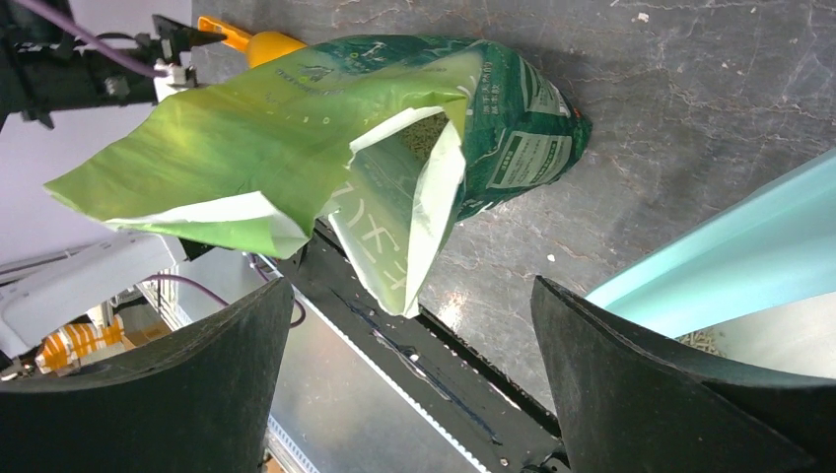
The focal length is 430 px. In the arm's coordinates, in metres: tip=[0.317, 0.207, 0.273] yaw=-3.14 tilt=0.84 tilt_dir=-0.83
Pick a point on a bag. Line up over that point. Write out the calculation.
Bag: at (384, 132)
Spot straight below the gripper: (603, 182)
Offset right in the image ≈ -0.047 m
Offset up in the image ≈ 0.049 m
Image right, in the arm's axes = (cos(yaw), sin(yaw)) = (cos(-3.14), sin(-3.14)) = (-1.000, -0.002)
Image up, in the arm's axes = (-sin(yaw), cos(yaw)) = (0.002, -1.000)
Move = offset right * image right + offset up * image up = -0.047 * (-1.000, -0.002) + 0.049 * (0.002, -1.000) = (0.047, -0.049) m
New position = tip + move = (0.317, 0.207) + (0.047, -0.049) = (0.364, 0.158) m
Distance to move = sqrt(0.047^2 + (-0.049)^2) = 0.068 m
Lined up before moving (within 0.02 m)? 0.068 >= 0.02, so no
